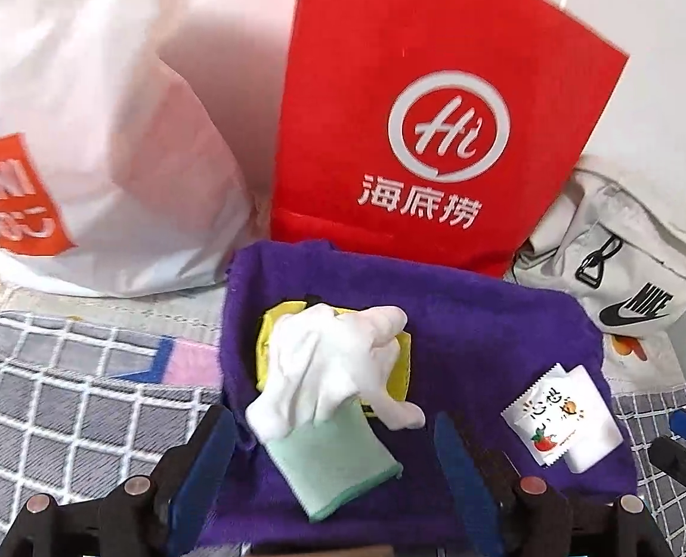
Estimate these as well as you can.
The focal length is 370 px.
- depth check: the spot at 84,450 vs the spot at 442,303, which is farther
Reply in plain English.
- As for the spot at 84,450 and the spot at 442,303, the farther away is the spot at 442,303.
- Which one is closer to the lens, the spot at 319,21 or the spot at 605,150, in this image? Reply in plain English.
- Checking the spot at 319,21 against the spot at 605,150, the one with less depth is the spot at 319,21.
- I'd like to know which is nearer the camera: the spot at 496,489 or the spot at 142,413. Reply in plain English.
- Weighing the spot at 496,489 against the spot at 142,413 for camera distance, the nearer is the spot at 496,489.
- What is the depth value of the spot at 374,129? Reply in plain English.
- The image puts the spot at 374,129 at a depth of 9.1 in.
